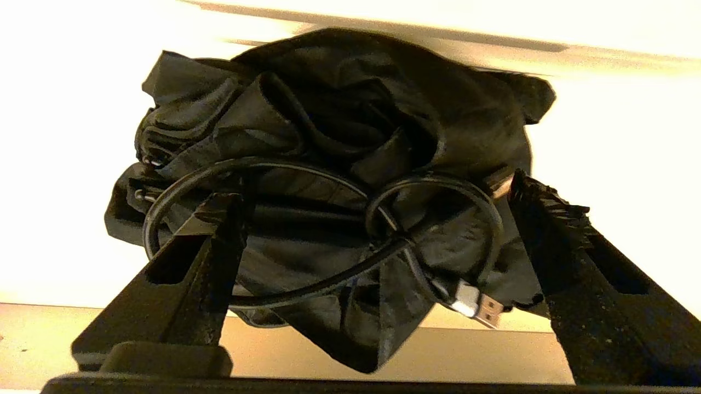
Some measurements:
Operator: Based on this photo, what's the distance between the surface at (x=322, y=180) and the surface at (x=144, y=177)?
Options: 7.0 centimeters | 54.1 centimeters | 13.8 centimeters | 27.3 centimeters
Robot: 7.0 centimeters
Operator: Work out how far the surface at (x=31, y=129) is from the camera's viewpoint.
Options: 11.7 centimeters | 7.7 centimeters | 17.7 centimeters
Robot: 17.7 centimeters
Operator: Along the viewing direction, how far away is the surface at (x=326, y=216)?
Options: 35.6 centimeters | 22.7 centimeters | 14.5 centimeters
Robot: 14.5 centimeters
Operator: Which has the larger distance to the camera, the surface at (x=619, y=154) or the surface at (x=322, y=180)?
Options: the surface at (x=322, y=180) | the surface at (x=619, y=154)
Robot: the surface at (x=619, y=154)
